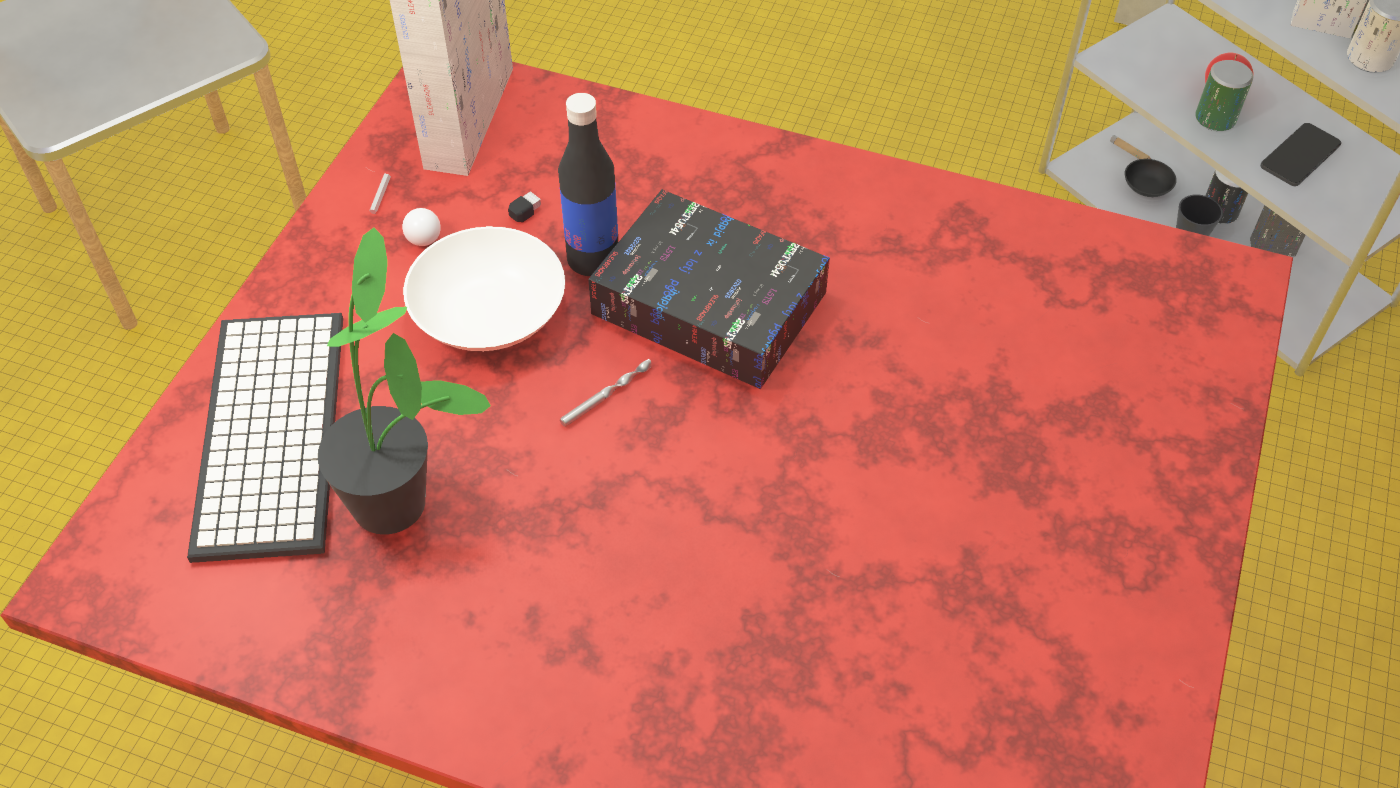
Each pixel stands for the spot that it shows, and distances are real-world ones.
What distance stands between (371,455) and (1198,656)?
80.1 centimetres

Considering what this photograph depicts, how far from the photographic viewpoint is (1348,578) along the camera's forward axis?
247.1 centimetres

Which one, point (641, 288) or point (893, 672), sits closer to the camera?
point (893, 672)

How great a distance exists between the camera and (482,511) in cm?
148.4

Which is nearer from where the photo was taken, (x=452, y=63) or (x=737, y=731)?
(x=737, y=731)

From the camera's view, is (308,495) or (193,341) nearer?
(308,495)

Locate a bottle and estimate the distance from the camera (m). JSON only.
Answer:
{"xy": [587, 190], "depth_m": 1.566}

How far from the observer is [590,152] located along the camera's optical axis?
1.543 metres

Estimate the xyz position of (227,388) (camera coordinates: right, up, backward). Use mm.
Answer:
(-495, 6, -1555)

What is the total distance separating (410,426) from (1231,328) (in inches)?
35.12

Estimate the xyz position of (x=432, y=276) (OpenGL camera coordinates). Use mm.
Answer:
(-296, 130, -1641)

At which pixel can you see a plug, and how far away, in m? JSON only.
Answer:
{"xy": [523, 207], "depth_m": 1.712}

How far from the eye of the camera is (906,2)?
3.377 m

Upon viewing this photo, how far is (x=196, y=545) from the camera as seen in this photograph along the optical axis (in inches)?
56.82

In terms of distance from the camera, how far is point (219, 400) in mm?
1546

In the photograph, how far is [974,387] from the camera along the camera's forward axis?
1581 mm

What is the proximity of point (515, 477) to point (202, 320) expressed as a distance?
1511 mm

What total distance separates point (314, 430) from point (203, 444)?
11.3cm

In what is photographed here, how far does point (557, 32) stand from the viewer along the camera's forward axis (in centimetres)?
331.0
